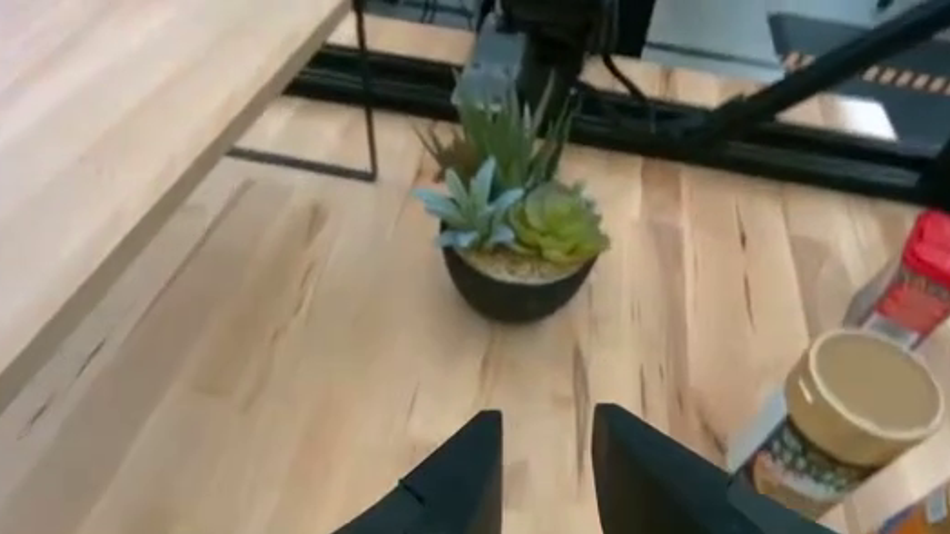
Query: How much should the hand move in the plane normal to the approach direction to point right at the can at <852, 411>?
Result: Move 5.4 inches to the right and 2.3 inches down.
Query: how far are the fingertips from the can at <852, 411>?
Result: I estimate 7.7 inches.
